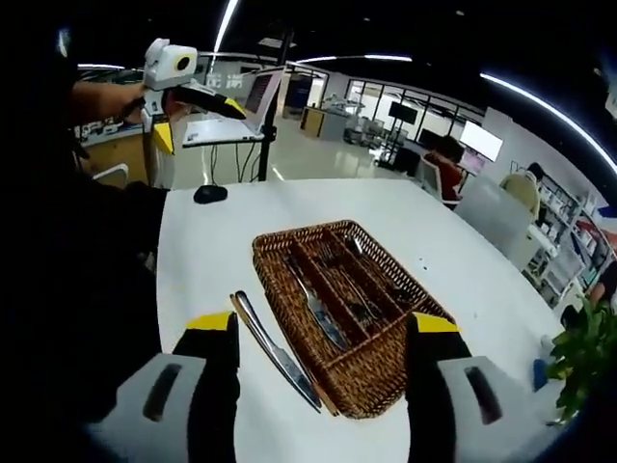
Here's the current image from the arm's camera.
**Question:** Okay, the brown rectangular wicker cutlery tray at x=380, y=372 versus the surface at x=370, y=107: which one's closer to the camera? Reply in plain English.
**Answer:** The brown rectangular wicker cutlery tray at x=380, y=372, by the look of it.

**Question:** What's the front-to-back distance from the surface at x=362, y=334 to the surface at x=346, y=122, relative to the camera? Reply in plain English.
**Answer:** Close to 489.5 cm.

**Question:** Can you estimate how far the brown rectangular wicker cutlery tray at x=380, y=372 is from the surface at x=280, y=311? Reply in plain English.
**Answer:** Roughly 19.1 cm.

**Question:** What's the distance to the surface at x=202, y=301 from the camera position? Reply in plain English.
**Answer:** It's about 28.5 cm away.

